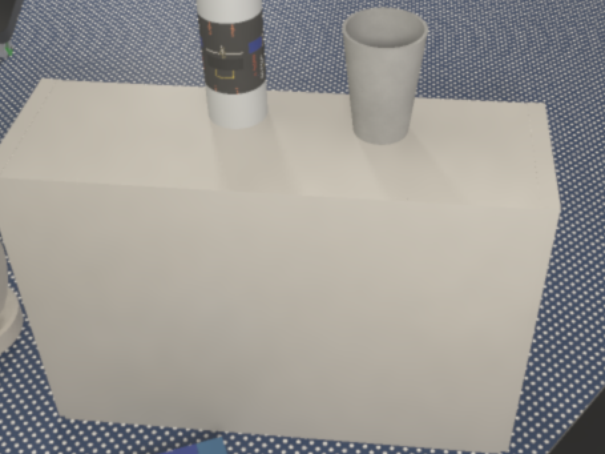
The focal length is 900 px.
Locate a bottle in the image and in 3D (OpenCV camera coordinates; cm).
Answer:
(230, 17), at (-6.4, -18.7, 80.5)

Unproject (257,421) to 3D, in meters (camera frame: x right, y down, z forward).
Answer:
(-0.052, 0.222, 1.033)

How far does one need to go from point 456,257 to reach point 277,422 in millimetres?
327

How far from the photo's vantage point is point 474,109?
2.956 feet

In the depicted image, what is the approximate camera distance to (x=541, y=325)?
3.826ft

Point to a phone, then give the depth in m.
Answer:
[603,440], 1.021 m

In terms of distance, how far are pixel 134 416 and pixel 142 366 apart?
93 mm

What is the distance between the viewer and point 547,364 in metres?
1.117

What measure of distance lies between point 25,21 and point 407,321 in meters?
1.233

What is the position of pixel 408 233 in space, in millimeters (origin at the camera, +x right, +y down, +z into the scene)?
(97, 6, 819)

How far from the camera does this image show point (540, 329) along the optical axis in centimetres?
116.1

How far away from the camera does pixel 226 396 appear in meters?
1.009

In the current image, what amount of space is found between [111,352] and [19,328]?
0.245m

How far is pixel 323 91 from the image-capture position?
5.239ft

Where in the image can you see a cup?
[383, 71]

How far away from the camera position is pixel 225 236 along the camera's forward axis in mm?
848

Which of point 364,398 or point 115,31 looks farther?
point 115,31

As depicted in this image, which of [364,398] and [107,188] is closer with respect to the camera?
[107,188]

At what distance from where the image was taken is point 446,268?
842 mm
